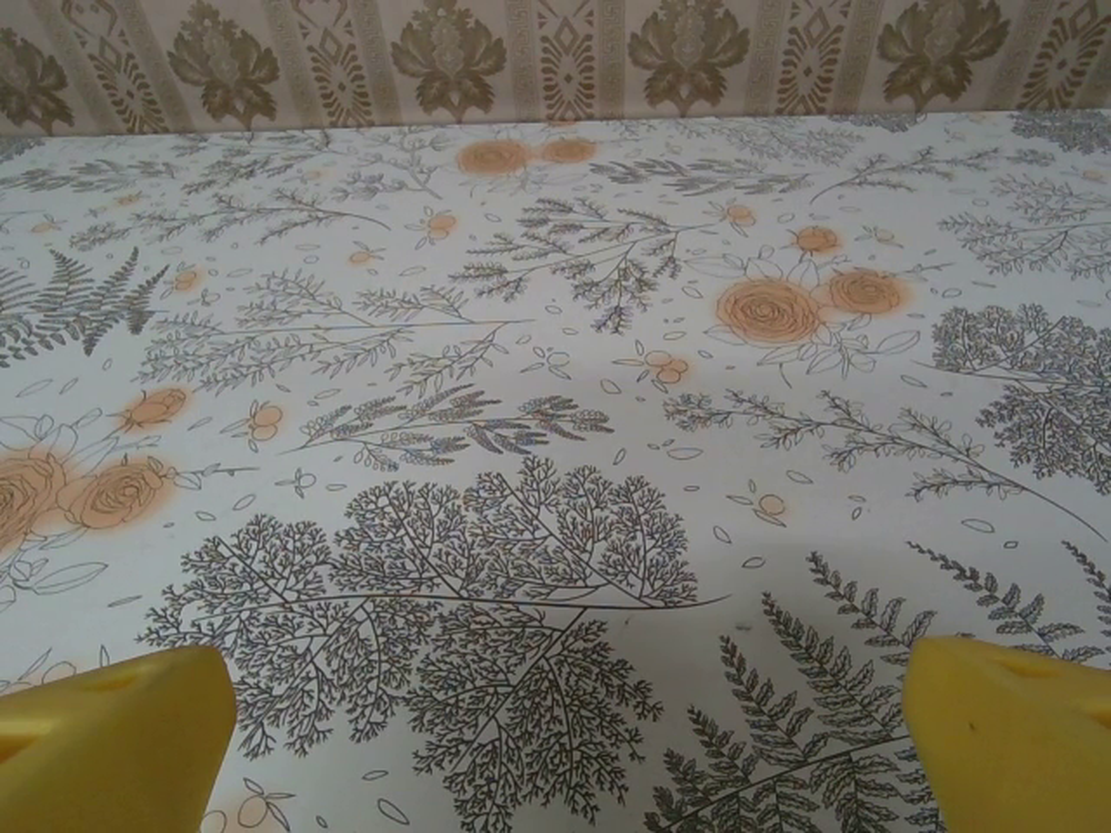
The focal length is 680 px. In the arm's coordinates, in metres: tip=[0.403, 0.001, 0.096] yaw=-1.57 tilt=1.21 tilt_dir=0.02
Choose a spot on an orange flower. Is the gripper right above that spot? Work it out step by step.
Orange flower: pixel (761, 311)
Where the gripper would land: (588, 826)
Offset right in the picture ~ 0.075 m
Offset up in the picture ~ 0.176 m
Picture right, in the arm's axes = (cos(yaw), sin(yaw)) = (cos(-1.57), sin(-1.57)) = (0.001, -1.000)
Picture up, in the arm's axes = (-sin(yaw), cos(yaw)) = (1.000, 0.001)
Move = offset right * picture right + offset up * picture up = 0.075 * (0.001, -1.000) + 0.176 * (1.000, 0.001) = (0.176, -0.075) m
Goal = tip + move = (0.403, 0.001) + (0.176, -0.075) = (0.579, -0.074) m
Length of the move = sqrt(0.176**2 + (-0.075)**2) = 0.191 m
Lined up (within 0.02 m)? 0.191 >= 0.02, so no
